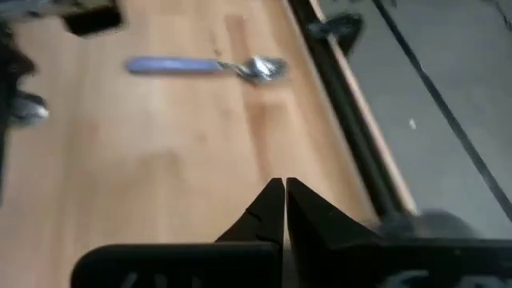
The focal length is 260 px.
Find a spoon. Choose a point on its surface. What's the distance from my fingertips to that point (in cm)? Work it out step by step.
Where the fingertips would meet: pixel (285, 189), depth: about 10.9 cm
Spoon: pixel (262, 69), depth: about 28.1 cm
Forward = object depth - fingertip depth = 28.1 - 10.9 = 17.2 cm
Right of the fingertips: about -0.9 cm
Down from the fingertips: about -10.1 cm
Total distance = sqrt(forward^2 + right^2 + down^2) = sqrt(17.2^2 + (-0.9)^2 + (-10.1)^2) = 20.0 cm
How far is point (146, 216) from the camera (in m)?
0.200
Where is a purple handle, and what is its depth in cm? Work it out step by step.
Pixel: (141, 65)
Opposite edges: (126, 65), (221, 65)
Span in pixels = 221 - 126 = 95 px
Real span: about 9.5 cm
Depth = focal length * real span / span in pixels = 260 * 9.5 / 95 = 26.0 cm
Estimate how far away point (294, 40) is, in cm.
31.9
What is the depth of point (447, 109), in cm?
158.3
